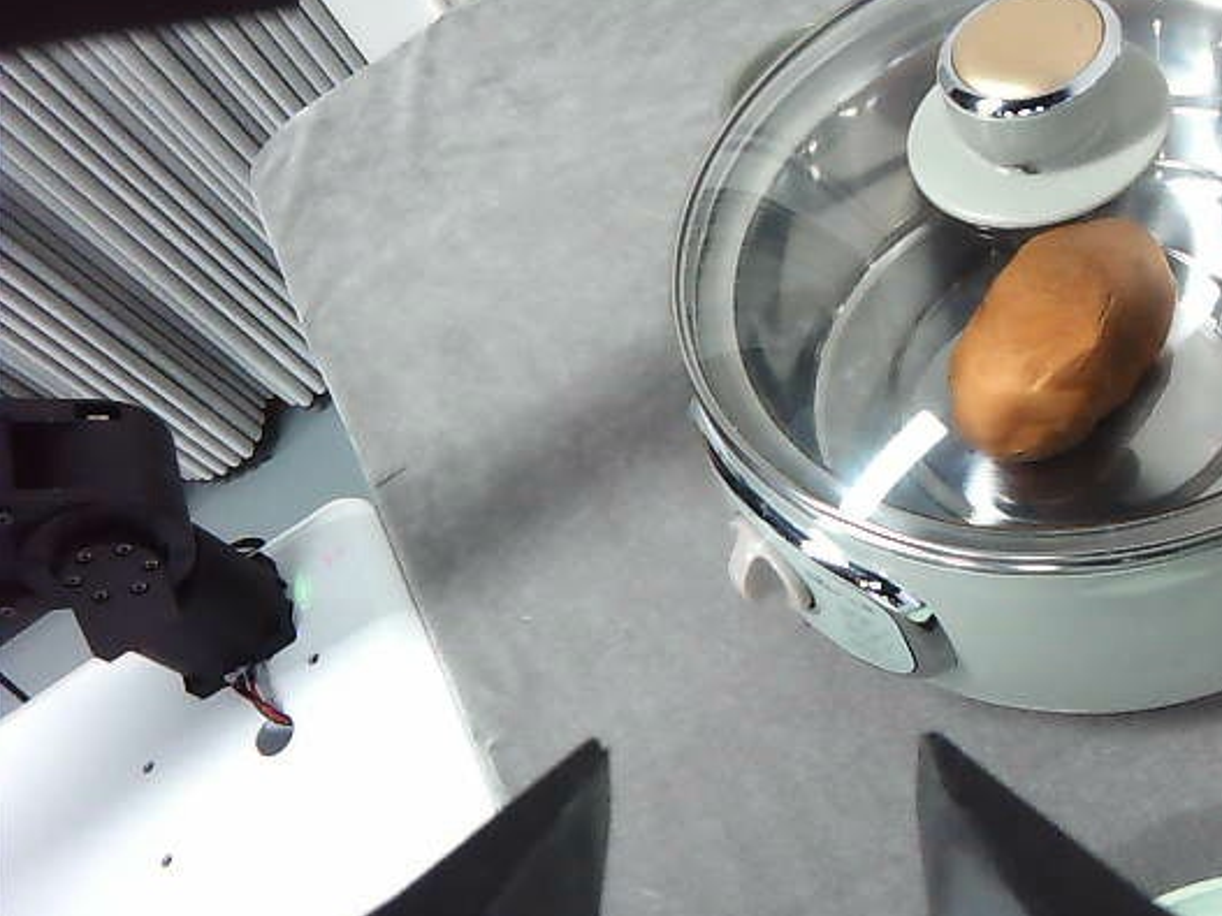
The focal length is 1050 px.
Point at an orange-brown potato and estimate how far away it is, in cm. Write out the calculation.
Position in the image: (1065, 335)
Endpoints: (976, 449), (1146, 232)
Size in the image = √((1146 - 976)² + (449 - 232)²) = 276 px
Real size ≈ 9.1 cm
Distance = focal length · real size / size in the image = 1050 · 9.1 / 276 = 34.6 cm
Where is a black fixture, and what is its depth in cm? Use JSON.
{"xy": [137, 569], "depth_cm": 41.5}
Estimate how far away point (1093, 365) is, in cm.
33.6
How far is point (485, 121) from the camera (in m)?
0.645
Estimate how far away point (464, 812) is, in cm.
43.4
